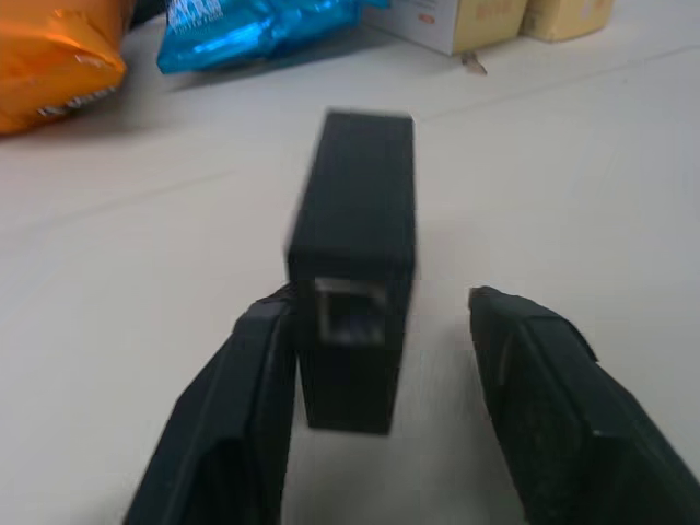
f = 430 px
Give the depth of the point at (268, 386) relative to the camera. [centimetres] 6.7 cm
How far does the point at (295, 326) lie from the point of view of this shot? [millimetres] 81 mm
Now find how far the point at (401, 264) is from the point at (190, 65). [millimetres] 234 mm
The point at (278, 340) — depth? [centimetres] 7.6 cm
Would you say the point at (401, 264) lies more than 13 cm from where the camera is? nope
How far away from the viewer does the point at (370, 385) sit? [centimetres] 8.7 cm
